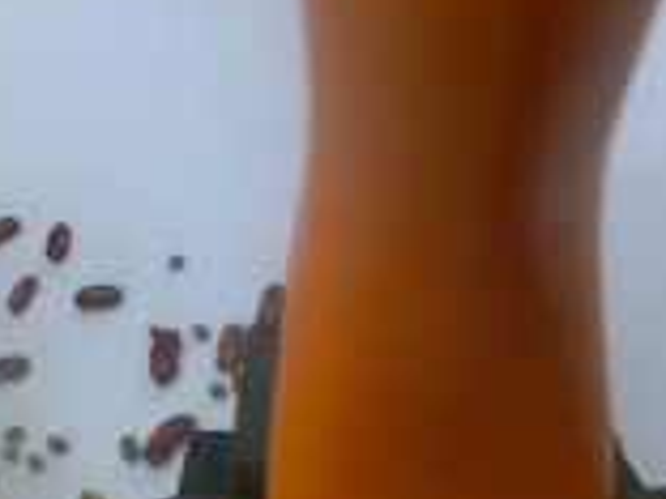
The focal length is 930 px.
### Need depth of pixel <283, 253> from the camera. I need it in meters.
About 0.288 meters from the camera.

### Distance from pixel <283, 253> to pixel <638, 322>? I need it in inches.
Somewhere around 4.2 inches.

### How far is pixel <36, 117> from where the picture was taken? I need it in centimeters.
Roughly 36.9 centimeters.

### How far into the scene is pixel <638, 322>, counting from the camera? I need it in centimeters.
24.2 centimeters from the camera.

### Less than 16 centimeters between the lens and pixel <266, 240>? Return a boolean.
false

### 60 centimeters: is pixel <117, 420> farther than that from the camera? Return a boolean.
false

